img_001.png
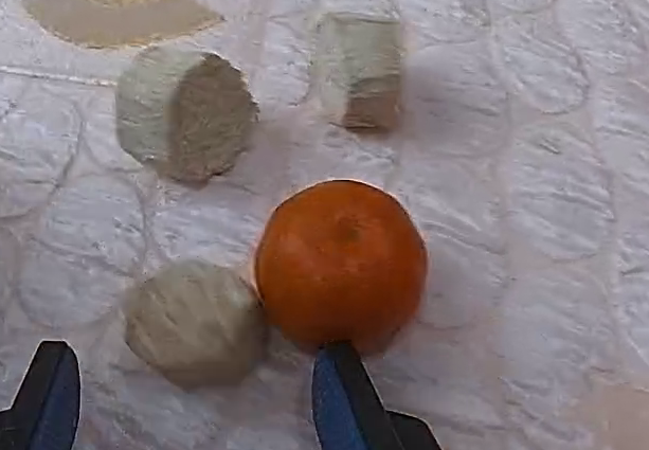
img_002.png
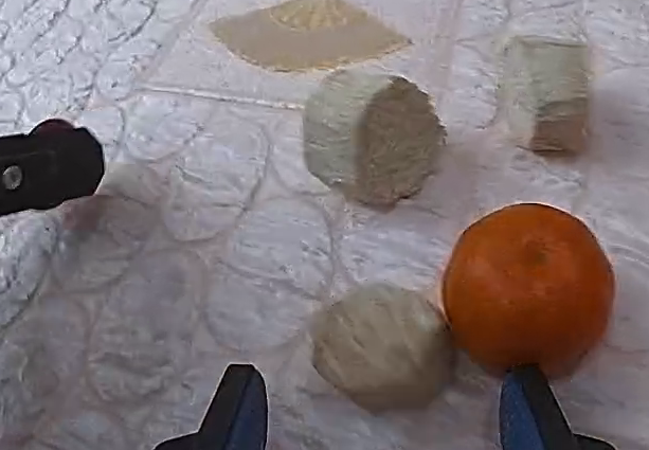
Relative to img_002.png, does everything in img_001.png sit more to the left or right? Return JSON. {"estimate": "left"}
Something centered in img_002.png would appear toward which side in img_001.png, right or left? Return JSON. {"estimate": "left"}
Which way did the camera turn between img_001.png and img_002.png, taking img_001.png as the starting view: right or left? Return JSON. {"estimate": "left"}
